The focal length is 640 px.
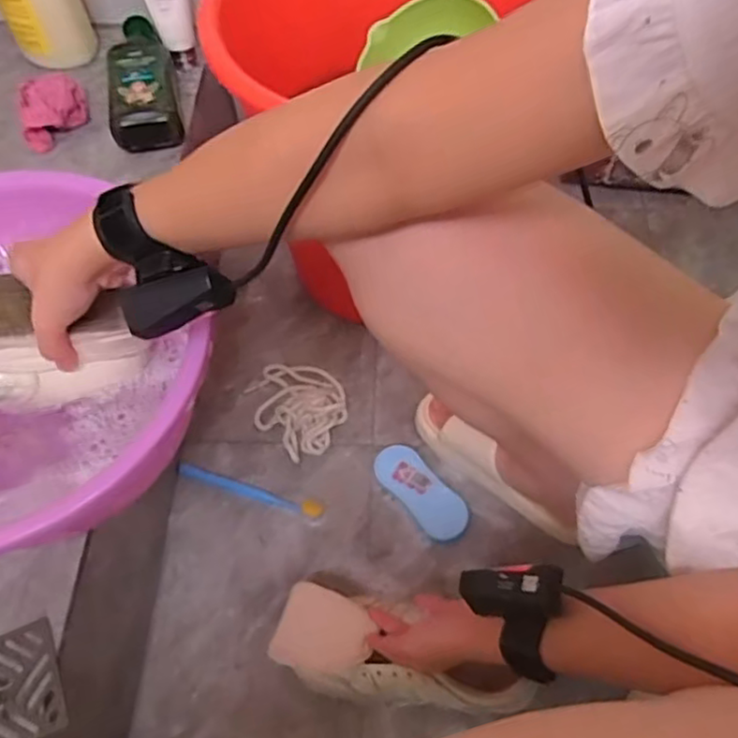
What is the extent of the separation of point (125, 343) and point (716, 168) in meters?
0.439

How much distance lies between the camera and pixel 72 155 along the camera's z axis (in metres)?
0.800

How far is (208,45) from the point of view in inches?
23.87

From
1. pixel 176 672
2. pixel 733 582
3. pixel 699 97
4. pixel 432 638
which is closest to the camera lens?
pixel 699 97

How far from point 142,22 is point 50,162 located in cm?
24.1

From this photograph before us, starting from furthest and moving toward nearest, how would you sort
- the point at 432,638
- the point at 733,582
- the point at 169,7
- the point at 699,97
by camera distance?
1. the point at 169,7
2. the point at 432,638
3. the point at 733,582
4. the point at 699,97

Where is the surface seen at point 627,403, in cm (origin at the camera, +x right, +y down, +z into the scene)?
(16.1, 2.3, 38.4)

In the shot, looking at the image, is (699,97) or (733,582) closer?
(699,97)

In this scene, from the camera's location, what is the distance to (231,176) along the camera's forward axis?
1.204 ft

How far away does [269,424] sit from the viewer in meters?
0.800

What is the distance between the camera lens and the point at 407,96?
12.03 inches

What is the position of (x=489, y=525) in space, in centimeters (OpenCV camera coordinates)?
(14.3, 18.7, 73.0)

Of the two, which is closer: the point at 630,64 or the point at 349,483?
the point at 630,64

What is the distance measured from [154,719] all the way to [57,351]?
38.6cm

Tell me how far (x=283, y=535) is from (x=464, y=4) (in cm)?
60.5

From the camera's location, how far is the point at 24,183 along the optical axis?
60.7 cm

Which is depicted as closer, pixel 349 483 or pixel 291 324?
pixel 349 483

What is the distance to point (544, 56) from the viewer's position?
266 millimetres

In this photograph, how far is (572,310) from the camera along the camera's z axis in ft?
1.264

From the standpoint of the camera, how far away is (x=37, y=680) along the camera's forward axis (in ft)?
1.597

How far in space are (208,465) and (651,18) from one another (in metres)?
0.675

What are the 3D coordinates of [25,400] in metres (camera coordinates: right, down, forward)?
(-0.274, 0.028, 0.531)

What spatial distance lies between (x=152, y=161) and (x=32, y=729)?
1.995ft
